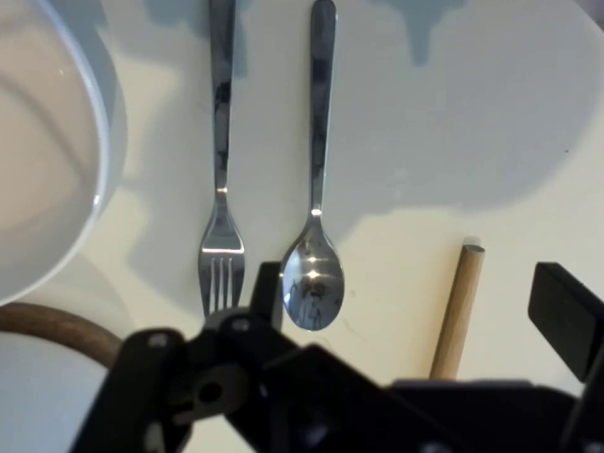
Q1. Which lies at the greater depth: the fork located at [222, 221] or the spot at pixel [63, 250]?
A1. The fork located at [222, 221].

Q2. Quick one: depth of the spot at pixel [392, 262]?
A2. 29.7cm.

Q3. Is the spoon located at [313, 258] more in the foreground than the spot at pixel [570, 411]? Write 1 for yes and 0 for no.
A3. 0

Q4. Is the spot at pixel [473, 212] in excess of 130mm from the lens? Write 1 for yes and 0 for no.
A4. 1

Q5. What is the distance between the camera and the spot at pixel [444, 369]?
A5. 32.3cm.

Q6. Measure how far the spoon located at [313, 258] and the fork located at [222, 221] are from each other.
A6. 6.1cm.

